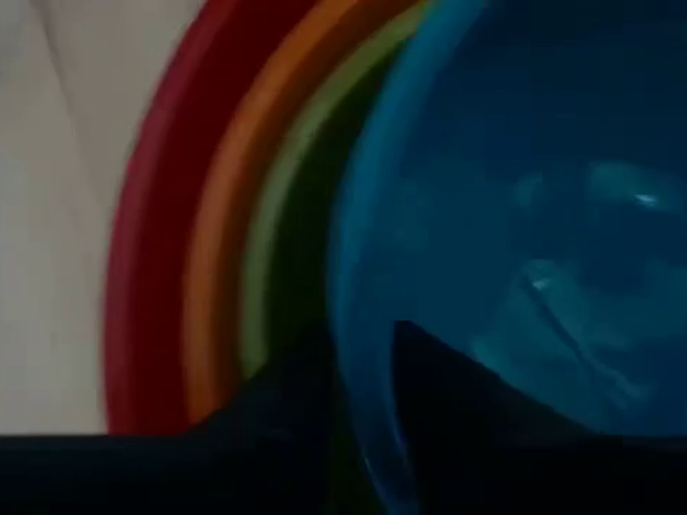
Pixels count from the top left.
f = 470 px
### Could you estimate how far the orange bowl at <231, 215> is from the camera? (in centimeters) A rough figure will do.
11 centimeters, roughly.

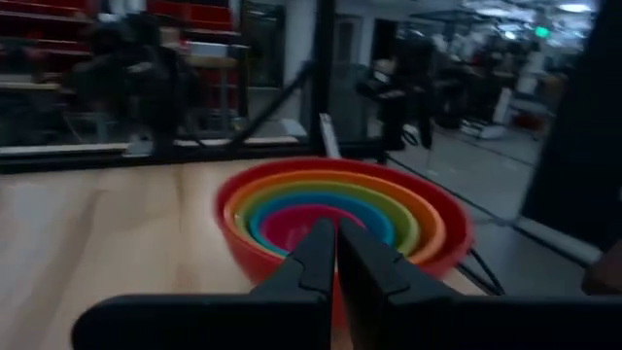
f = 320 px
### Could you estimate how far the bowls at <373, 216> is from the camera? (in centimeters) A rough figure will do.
37 centimeters, roughly.

